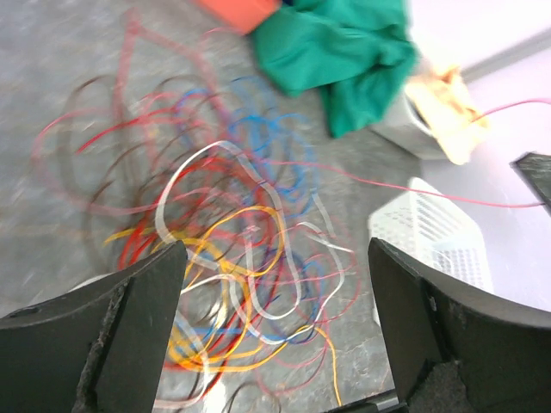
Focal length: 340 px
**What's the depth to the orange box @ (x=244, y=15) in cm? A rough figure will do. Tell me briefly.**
44 centimetres or so.

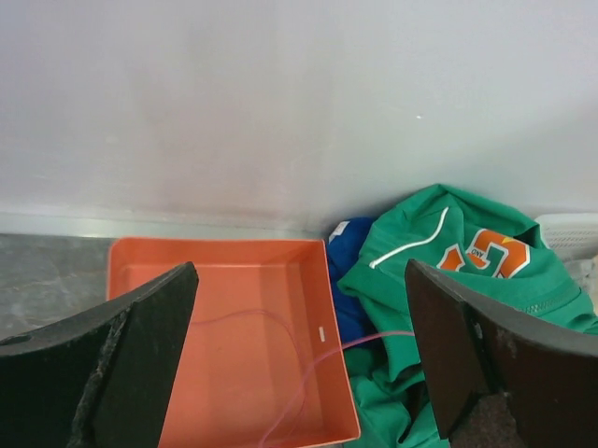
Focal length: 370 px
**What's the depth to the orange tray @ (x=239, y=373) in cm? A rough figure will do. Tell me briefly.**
35 centimetres or so.

